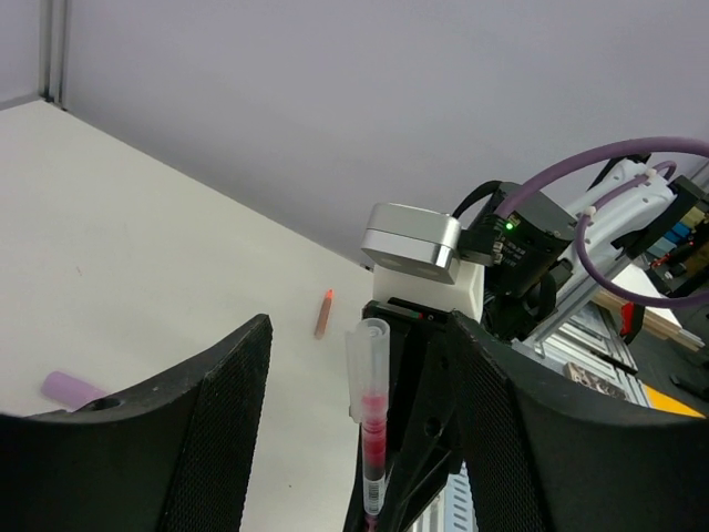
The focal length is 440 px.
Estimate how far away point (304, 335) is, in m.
0.611
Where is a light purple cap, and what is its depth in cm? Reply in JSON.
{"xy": [64, 388], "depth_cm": 40.1}
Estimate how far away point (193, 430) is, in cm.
8.1
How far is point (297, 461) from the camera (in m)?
0.471
